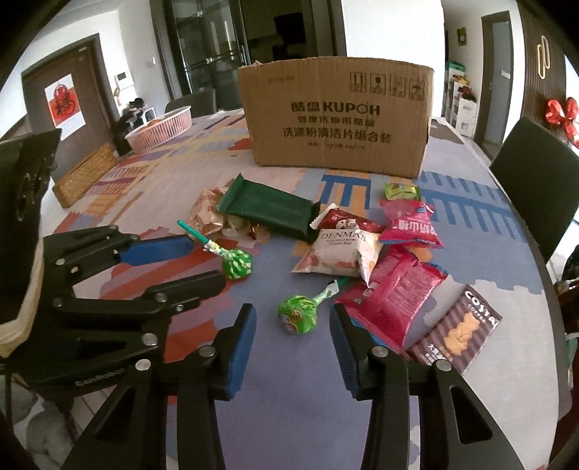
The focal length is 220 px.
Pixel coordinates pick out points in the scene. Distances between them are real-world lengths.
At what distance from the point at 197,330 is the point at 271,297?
0.208 ft

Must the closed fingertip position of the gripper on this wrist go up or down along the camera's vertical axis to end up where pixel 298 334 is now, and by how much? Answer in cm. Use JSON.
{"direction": "down", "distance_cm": 2.0}

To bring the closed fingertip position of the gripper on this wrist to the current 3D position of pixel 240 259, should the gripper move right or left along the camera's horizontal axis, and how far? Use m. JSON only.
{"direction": "left", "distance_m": 0.040}

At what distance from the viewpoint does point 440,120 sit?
461 mm

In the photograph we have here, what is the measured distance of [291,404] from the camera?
4.30 inches

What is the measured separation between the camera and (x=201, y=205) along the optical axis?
0.647 ft

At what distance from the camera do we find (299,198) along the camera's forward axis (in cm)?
21.3

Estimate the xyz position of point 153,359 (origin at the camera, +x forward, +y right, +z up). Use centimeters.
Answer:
(7.0, -5.7, -4.5)

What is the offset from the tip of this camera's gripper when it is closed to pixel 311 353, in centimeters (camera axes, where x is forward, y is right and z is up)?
(0.2, 1.1, -3.0)

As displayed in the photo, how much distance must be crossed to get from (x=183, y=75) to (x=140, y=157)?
5.197ft

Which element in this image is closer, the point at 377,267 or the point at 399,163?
the point at 377,267

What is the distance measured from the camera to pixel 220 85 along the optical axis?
1.40 metres

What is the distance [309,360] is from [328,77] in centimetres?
25.8

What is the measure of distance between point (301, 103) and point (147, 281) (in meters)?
0.25

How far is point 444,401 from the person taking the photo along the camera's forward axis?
0.05m

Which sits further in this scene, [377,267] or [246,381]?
[377,267]

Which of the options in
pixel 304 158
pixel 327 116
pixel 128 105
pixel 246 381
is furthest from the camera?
pixel 128 105

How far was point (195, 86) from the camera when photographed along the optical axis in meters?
1.45

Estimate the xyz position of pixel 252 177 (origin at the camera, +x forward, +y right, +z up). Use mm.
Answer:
(288, -55, 97)

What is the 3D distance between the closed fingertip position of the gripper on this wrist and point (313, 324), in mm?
16

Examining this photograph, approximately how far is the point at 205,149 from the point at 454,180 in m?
0.46

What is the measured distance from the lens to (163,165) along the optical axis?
0.40 metres

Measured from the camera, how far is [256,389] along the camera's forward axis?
0.386 ft

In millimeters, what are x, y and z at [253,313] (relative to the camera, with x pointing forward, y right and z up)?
(109, -20, -33)

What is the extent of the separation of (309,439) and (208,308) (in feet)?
0.39

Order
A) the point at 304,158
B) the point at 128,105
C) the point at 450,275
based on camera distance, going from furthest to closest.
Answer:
1. the point at 128,105
2. the point at 304,158
3. the point at 450,275

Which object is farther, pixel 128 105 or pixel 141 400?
pixel 128 105
